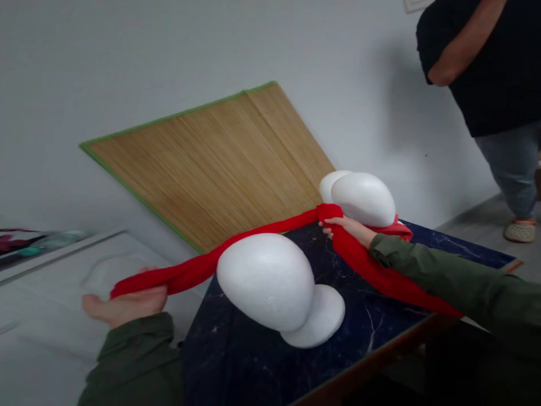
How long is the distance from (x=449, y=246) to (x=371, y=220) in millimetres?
209

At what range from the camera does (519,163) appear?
0.57 meters

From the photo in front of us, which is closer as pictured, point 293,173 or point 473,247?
point 473,247

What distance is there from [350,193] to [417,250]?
0.25 meters

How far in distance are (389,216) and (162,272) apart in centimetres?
53.4

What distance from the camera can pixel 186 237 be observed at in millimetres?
986

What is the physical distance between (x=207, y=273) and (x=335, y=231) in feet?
0.92

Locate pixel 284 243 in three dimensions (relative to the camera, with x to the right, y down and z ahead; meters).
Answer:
(0.029, 0.105, 0.353)

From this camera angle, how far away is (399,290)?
0.881ft

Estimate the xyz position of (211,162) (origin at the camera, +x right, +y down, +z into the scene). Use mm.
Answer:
(-244, -234, 906)

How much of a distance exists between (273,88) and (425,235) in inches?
39.46

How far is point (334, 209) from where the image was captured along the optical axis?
0.38 metres

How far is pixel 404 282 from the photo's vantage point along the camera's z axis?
10.28 inches

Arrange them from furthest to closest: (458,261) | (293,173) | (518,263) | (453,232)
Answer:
(453,232) → (293,173) → (518,263) → (458,261)

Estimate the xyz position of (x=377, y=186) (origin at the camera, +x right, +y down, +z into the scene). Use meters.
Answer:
(0.277, -0.061, 0.412)

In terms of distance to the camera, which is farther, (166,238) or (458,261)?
(166,238)

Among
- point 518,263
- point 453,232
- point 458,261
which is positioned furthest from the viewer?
point 453,232

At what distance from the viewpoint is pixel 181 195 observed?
36.36 inches

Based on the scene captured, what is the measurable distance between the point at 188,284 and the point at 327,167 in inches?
31.59

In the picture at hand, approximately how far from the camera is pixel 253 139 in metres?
0.88

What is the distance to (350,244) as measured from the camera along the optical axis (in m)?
0.31

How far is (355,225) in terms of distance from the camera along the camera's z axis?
1.028 ft

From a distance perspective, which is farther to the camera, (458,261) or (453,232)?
(453,232)
